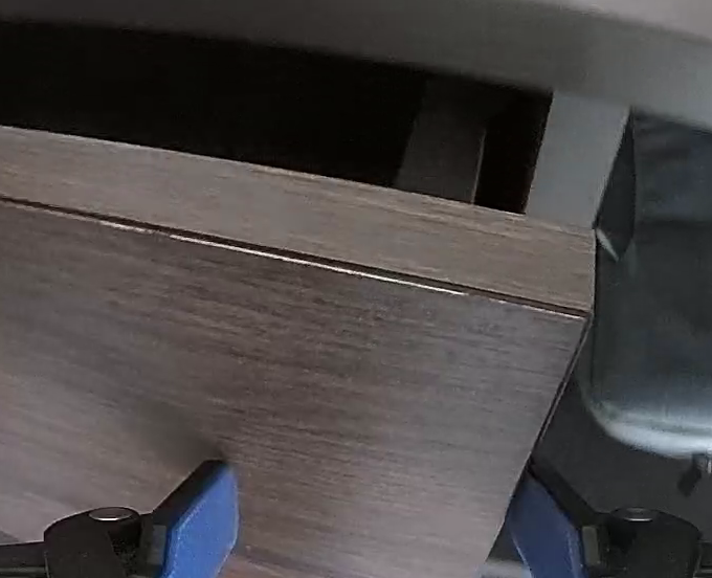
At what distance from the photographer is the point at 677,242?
15.48 inches

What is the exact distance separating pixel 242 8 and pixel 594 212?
0.10m

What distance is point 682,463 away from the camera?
353 millimetres

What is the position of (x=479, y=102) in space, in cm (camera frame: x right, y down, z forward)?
(3.1, -4.8, 19.3)

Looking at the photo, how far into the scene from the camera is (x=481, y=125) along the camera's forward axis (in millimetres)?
188

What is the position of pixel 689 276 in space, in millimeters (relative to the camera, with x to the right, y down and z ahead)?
(172, -7, 377)

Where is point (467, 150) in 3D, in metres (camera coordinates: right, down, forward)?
(0.026, -0.033, 0.182)

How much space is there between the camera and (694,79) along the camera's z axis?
0.422 ft

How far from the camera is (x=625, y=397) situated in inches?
13.53

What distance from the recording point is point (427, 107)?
193 mm

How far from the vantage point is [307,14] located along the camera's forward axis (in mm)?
137

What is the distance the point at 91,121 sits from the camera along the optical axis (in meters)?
0.31

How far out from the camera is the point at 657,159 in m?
0.44

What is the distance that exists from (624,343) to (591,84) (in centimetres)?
24.7
